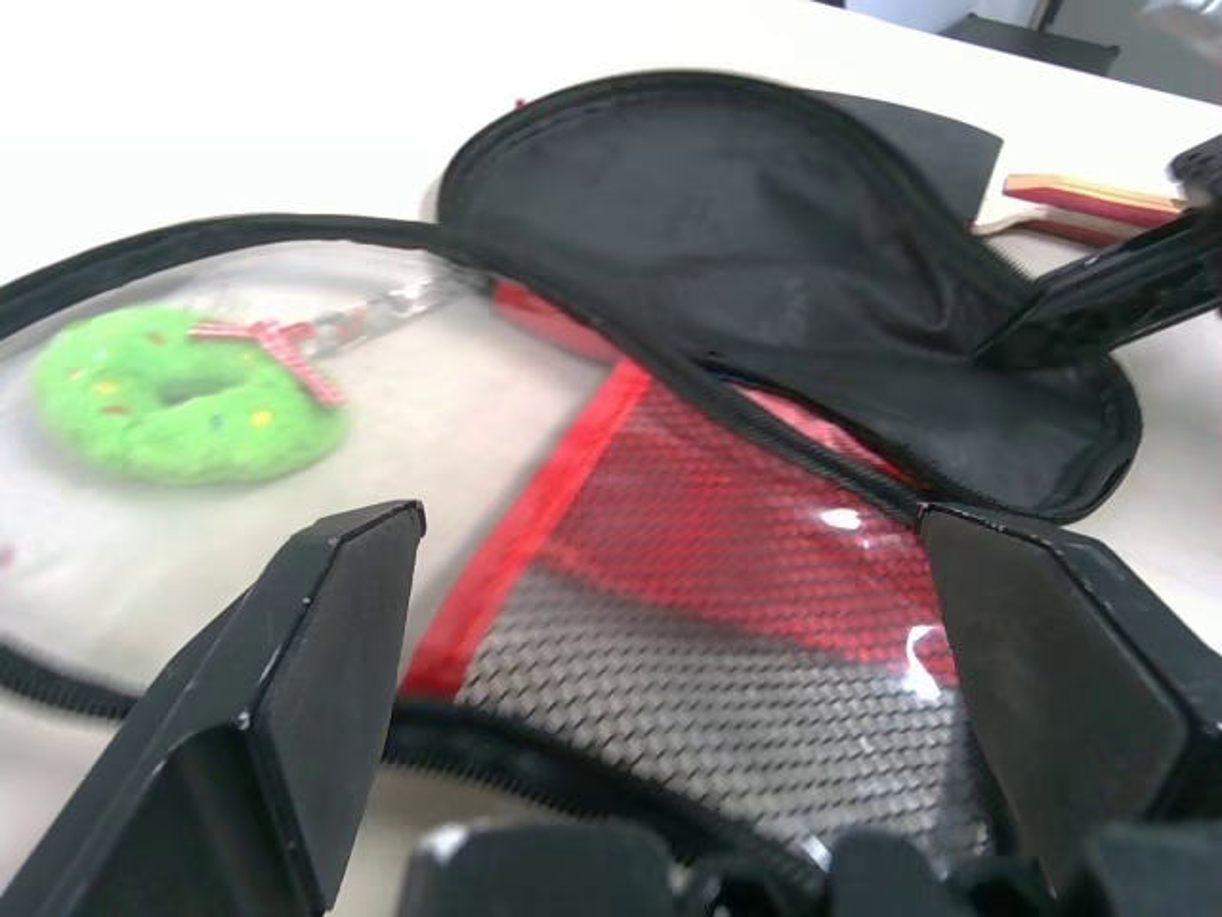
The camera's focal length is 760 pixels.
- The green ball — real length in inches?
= 2.7
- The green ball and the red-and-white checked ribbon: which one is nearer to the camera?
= green ball
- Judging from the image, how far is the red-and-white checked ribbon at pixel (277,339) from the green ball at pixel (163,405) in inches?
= 1.6
